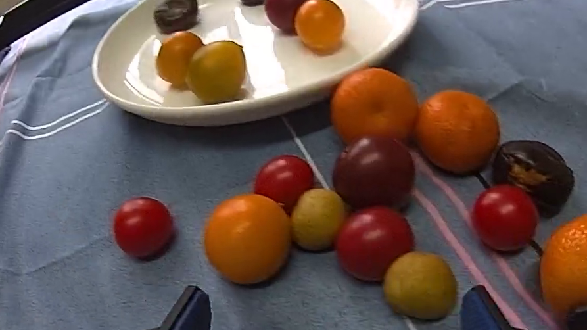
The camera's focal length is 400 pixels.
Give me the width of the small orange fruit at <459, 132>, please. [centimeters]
4.2 cm
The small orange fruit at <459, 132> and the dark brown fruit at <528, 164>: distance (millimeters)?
37 mm
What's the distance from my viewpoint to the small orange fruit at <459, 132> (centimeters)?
18.5 cm
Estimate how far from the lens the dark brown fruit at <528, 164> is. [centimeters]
16.5 cm
